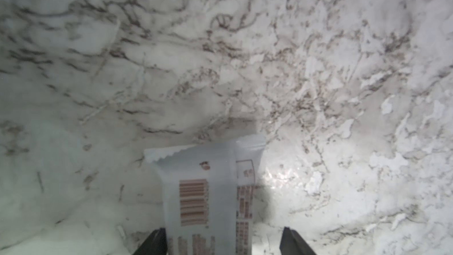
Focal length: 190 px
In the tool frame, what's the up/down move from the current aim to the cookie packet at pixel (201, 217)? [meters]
up by 0.021 metres
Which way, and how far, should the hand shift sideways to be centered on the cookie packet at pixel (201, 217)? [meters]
left by 0.008 metres
